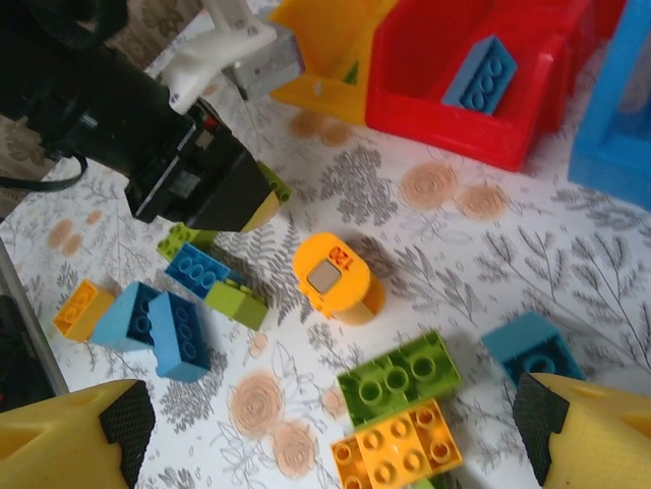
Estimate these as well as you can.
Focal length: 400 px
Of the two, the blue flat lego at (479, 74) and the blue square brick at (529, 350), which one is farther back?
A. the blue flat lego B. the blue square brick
A.

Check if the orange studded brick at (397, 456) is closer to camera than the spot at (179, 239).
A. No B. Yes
B.

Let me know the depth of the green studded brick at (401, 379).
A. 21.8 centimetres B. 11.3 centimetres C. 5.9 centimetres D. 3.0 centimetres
A.

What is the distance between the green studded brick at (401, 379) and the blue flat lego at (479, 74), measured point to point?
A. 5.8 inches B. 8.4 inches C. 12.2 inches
B.

